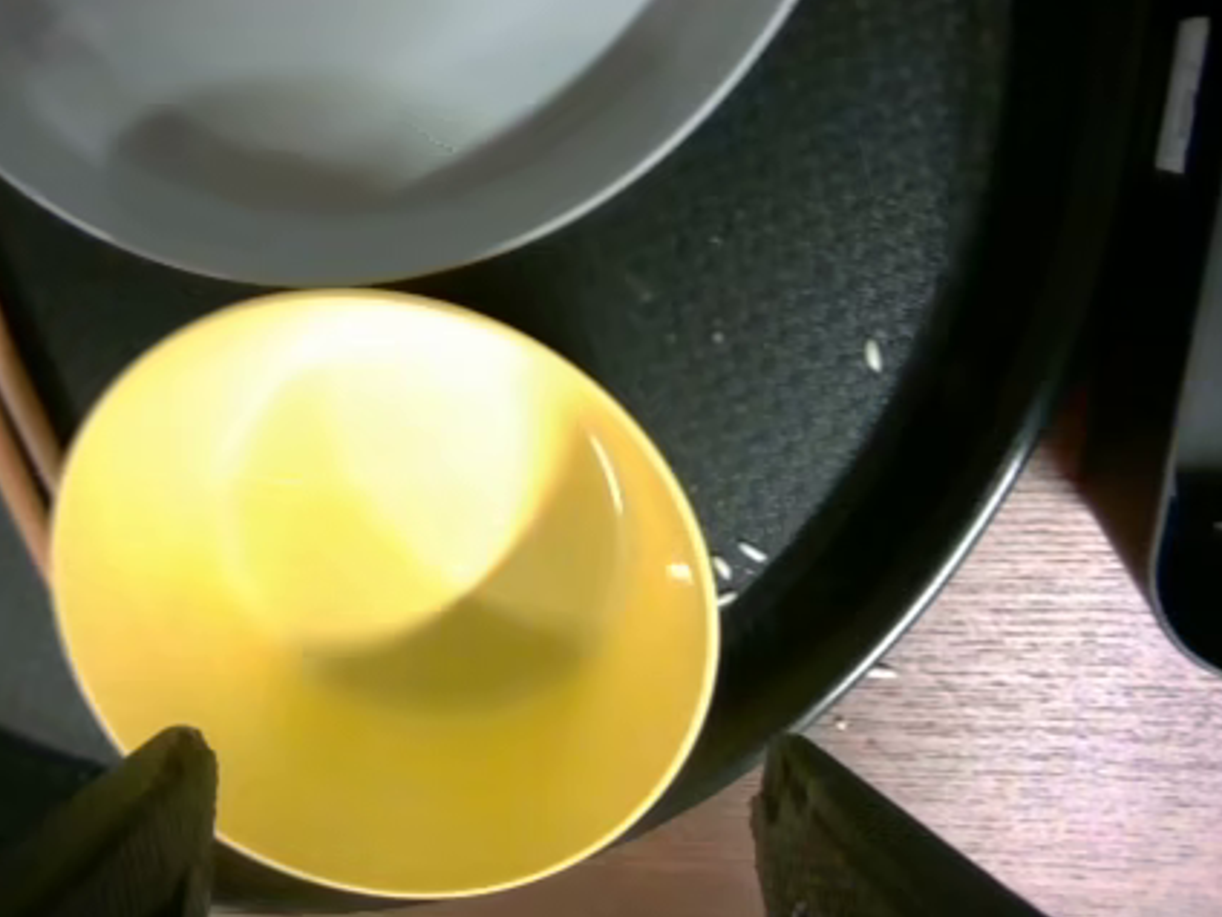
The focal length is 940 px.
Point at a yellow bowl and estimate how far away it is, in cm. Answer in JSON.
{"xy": [381, 578], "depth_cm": 21.0}
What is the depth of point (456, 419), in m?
0.198
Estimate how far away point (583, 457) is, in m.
0.192
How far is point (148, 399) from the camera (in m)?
0.166
